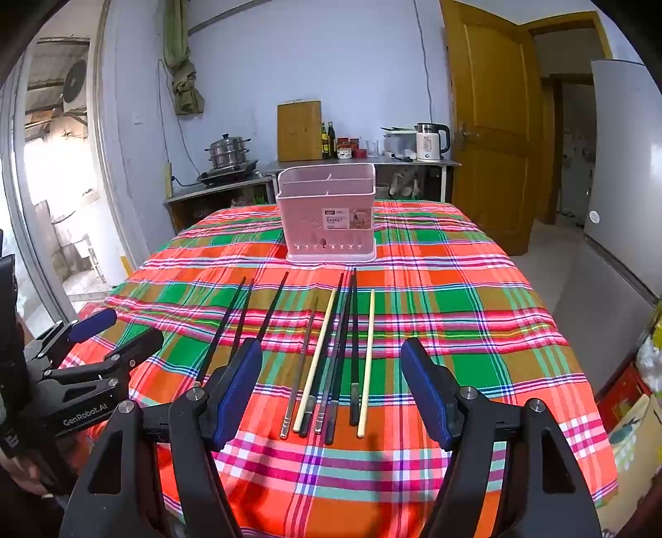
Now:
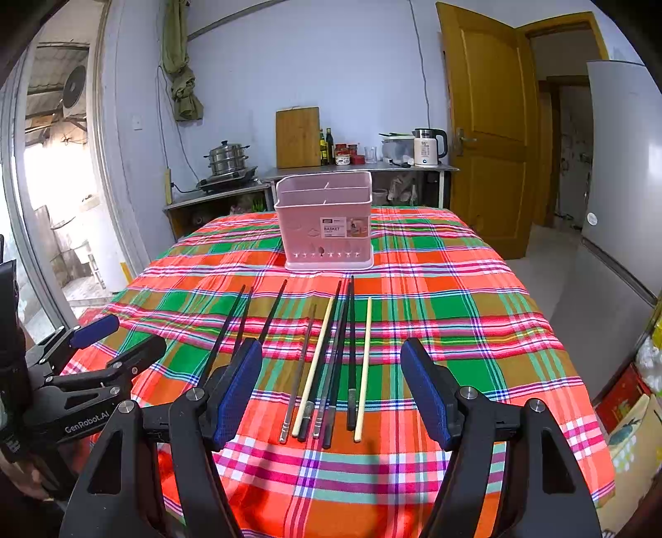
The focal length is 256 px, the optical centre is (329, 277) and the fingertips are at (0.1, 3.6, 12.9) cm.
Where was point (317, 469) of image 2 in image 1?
[319, 465]
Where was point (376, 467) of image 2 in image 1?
[379, 463]
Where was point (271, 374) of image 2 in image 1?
[271, 367]
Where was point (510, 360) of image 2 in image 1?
[515, 355]
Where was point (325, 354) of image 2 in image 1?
[327, 347]
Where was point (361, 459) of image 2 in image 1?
[364, 456]
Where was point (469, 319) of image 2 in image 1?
[473, 313]
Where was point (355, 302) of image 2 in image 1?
[357, 295]
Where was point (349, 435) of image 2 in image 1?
[352, 431]
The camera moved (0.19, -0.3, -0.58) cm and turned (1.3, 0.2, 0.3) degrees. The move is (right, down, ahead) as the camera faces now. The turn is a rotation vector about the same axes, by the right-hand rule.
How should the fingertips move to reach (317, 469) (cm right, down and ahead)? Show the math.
Match in image 1: (319, 465)
Lens distortion: too large to triangulate
Depth ≈ 15.2 cm
Right of the camera ≈ -0.8 cm
Down from the camera ≈ 14.4 cm
Offset = (right, down, depth) − fingertips = (-0.8, 14.4, 15.2) − (0.1, 3.6, 12.9) = (-0.9, 10.8, 2.3) cm
Between the fingers? no
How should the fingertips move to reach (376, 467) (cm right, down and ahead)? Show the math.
Match in image 1: (379, 463)
Lens distortion: too large to triangulate
Depth ≈ 14.8 cm
Right of the camera ≈ 3.5 cm
Down from the camera ≈ 14.0 cm
Offset = (right, down, depth) − fingertips = (3.5, 14.0, 14.8) − (0.1, 3.6, 12.9) = (3.4, 10.4, 1.9) cm
Between the fingers? no
